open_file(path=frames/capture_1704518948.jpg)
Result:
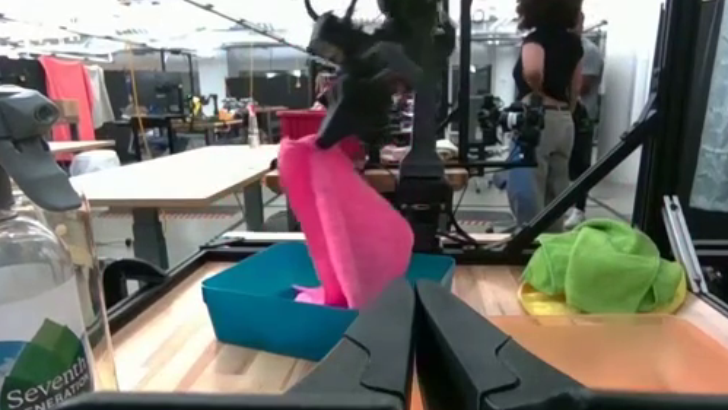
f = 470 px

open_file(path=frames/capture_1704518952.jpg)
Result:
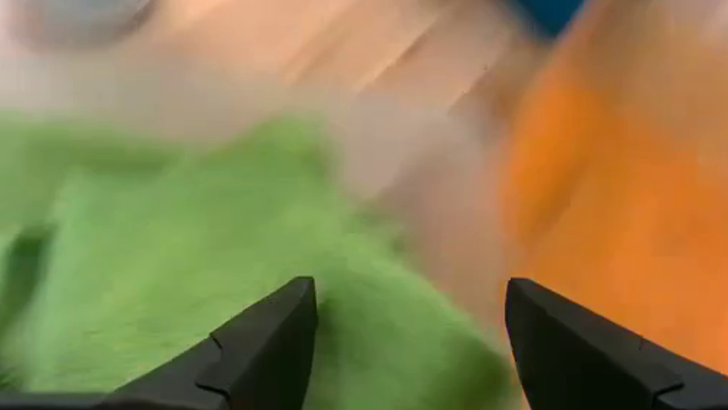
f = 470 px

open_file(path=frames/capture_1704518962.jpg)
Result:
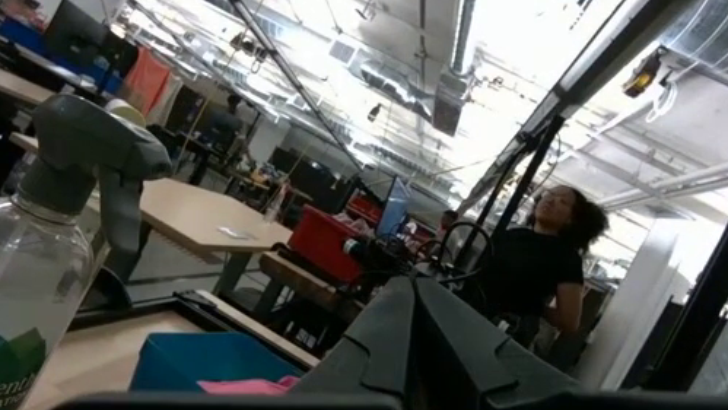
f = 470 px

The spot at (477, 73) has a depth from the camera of 16 ft.
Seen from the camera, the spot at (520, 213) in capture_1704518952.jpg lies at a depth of 1 ft.
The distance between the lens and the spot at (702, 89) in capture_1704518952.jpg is 1 ft.
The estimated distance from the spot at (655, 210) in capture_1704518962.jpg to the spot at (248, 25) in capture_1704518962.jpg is 17 ft.
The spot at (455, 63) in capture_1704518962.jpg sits 15 ft from the camera.
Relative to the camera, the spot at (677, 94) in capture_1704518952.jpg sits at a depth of 1 ft.
